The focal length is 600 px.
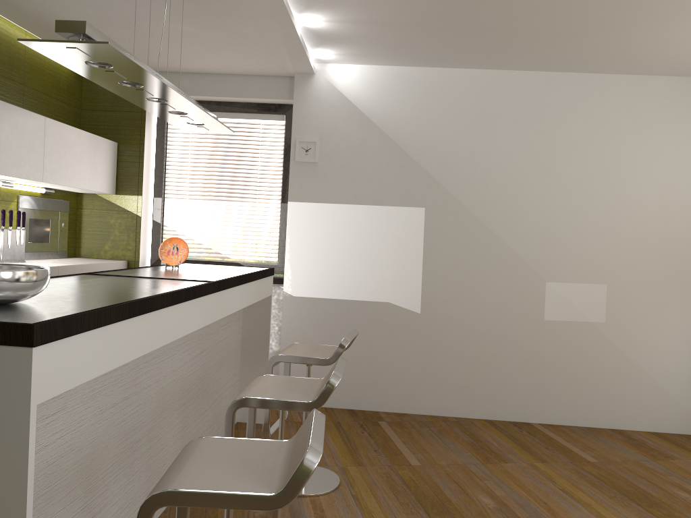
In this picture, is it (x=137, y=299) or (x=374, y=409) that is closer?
(x=137, y=299)

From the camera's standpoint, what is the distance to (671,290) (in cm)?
462

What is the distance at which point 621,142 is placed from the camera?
4617 mm

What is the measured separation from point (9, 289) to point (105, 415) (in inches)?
30.7

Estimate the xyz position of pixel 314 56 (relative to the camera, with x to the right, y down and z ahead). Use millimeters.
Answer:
(-235, -1553, 4582)

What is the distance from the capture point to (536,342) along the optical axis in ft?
15.4

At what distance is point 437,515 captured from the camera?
3.02 m

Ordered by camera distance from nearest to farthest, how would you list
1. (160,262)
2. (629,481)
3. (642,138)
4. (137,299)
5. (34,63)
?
(137,299)
(629,481)
(34,63)
(642,138)
(160,262)

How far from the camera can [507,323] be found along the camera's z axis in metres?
4.72

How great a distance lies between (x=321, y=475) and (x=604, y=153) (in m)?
3.20

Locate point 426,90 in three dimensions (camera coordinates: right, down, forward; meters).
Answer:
(0.63, -1.33, 4.71)

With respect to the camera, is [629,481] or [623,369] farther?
[623,369]

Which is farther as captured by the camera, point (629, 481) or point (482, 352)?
point (482, 352)

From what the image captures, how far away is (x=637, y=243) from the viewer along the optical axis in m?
4.63

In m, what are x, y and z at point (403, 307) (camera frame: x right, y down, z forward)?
(0.46, 0.39, 4.77)

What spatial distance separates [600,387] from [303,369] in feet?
7.69

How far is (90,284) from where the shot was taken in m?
2.39

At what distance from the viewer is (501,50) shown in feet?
13.8

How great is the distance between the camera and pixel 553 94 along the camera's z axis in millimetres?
4643

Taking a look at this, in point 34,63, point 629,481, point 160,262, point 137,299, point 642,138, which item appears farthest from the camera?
point 160,262

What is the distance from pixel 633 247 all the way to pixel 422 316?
1.72 m

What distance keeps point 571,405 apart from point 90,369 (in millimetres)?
4020

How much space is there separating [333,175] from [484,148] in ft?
3.94
